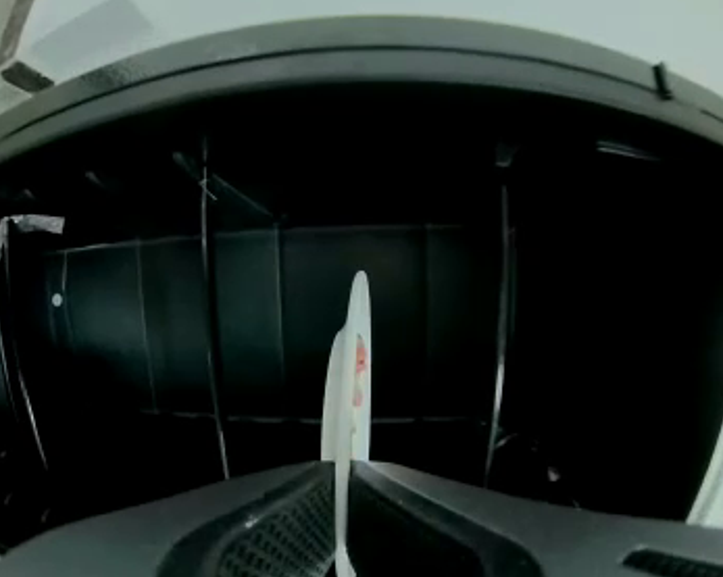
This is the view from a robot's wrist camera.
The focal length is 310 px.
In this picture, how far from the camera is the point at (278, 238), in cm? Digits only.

42.1

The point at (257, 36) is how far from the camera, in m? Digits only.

0.112

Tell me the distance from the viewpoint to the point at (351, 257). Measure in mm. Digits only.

423

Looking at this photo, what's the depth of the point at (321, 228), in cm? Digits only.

41.9

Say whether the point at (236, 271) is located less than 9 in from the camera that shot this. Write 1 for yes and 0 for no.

0

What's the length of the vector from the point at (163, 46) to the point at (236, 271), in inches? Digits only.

13.2

